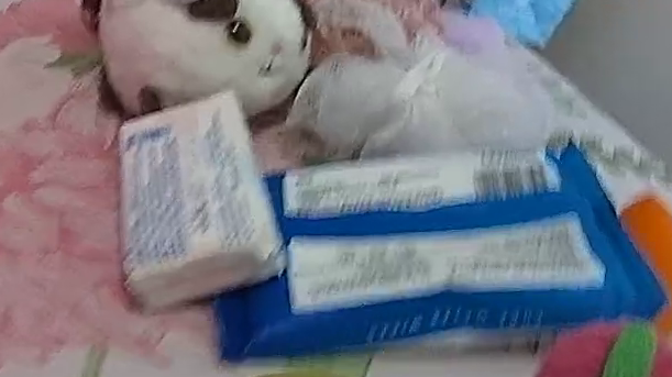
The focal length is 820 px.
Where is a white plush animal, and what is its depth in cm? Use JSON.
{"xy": [190, 19], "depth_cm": 27.8}
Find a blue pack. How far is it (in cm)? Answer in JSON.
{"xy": [398, 252], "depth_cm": 24.1}
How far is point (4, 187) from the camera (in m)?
0.264
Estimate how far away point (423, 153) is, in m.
0.283
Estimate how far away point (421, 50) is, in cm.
29.4
